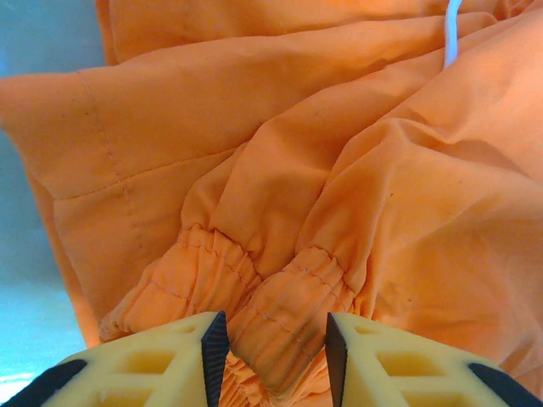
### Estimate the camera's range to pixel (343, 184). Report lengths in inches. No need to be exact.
4 in

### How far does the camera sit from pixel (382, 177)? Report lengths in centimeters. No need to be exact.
10 cm

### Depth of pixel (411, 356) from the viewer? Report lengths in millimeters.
69 mm

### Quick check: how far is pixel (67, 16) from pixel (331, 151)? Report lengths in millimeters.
91 mm

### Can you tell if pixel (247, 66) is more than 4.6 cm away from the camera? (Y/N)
Y

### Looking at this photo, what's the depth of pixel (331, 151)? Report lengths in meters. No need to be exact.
0.12 m

